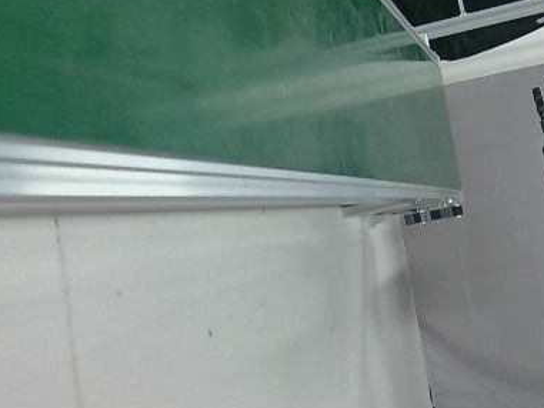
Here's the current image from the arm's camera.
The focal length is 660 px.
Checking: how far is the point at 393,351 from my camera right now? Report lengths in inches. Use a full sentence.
The camera sees the point at 393,351 at a depth of 54.0 inches.
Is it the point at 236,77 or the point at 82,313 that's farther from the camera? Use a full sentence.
From the camera's viewpoint, the farther of the point at 236,77 and the point at 82,313 is the point at 82,313.
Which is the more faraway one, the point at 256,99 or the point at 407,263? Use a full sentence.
Of the point at 256,99 and the point at 407,263, the one with the larger depth is the point at 407,263.
